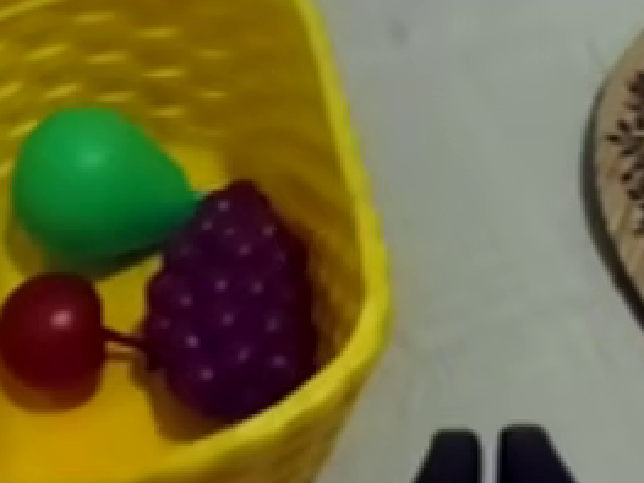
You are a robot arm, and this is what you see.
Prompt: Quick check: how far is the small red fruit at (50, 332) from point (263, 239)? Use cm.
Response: About 9.6cm

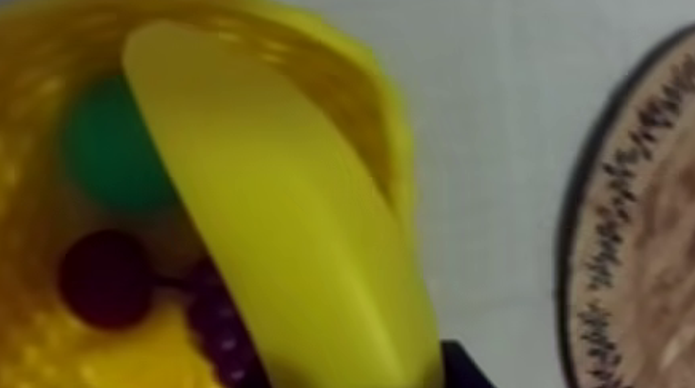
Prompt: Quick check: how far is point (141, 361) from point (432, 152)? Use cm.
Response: About 18.3cm

